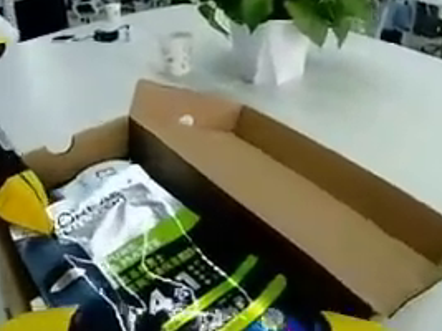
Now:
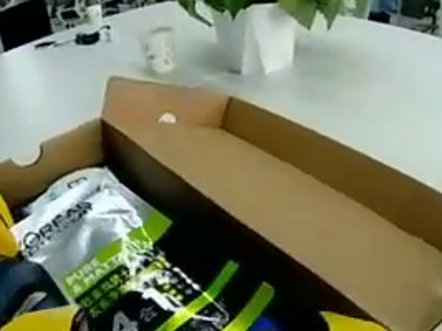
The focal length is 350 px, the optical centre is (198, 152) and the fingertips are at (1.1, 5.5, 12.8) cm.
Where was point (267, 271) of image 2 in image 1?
[277, 261]
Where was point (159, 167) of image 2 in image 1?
[184, 165]
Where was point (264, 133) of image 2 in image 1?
[272, 140]
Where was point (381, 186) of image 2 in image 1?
[372, 194]
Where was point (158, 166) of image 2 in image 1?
[182, 163]
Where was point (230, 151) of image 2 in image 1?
[241, 154]
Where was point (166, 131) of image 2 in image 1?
[185, 132]
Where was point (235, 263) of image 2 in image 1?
[255, 257]
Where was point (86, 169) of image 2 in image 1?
[112, 161]
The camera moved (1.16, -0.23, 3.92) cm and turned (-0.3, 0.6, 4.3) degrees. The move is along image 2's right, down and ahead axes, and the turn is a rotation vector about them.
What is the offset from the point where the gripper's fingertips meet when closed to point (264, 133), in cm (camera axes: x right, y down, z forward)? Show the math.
Match in image 1: (272, 140)
Lens distortion: small
Corrected for the turn = (272, 140) rotated by (0.3, -0.6, -4.3) degrees = (267, 133)
Disparity in x = 267 − 264 = 3 px, too small to triangulate
Depth by eye ≈ 35.7 cm
Right of the camera = (x − centre x) × depth / focal length = (264 − 198) × 35.7 / 350 = 6.7 cm
Down from the camera = (y − centre y) × depth / focal length = (133 − 152) × 35.7 / 350 = -1.9 cm
Offset = (right, down, depth) − fingertips = (6.7, -1.9, 35.7) − (1.1, 5.5, 12.8) = (5.6, -7.4, 22.9) cm
Is that point where the fingertips would close? no
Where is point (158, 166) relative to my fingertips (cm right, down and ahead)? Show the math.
Match in image 1: (182, 163)
Lens distortion: small
Corrected for the turn = (182, 163) rotated by (0.3, -0.6, -4.3) degrees = (179, 162)
Disparity in x = 179 − 158 = 21 px
Pixels from centre = 179 − 198 = -19 px
Depth = (focal length × move right − pixels from centre × move ahead) / disparity = (350 × 1.16 − (-19) × 3.92) / 21 = (406 − (-74.48)) / 21 = 480.48 / 21 = 22.9 cm
Right of the camera = (x − centre x) × depth / focal length = (158 − 198) × 22.9 / 350 = -2.6 cm
Down from the camera = (y − centre y) × depth / focal length = (166 − 152) × 22.9 / 350 = 0.9 cm
Offset = (right, down, depth) − fingertips = (-2.6, 0.9, 22.9) − (1.1, 5.5, 12.8) = (-3.7, -4.6, 10.1) cm
Is that point where the fingertips would close? no
